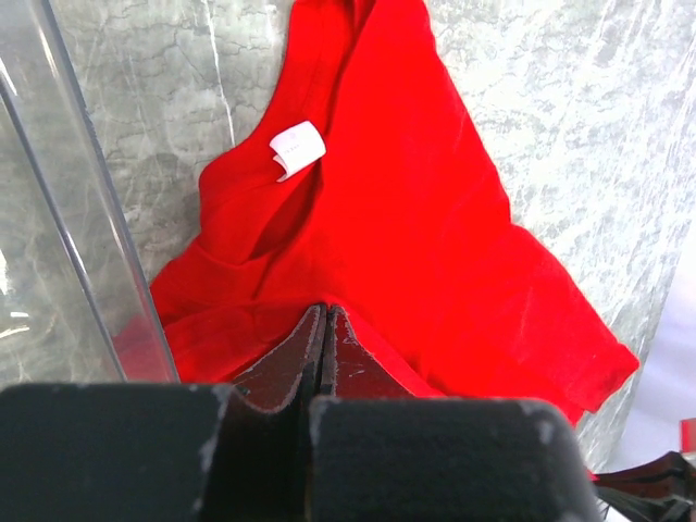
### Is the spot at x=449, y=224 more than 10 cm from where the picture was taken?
yep

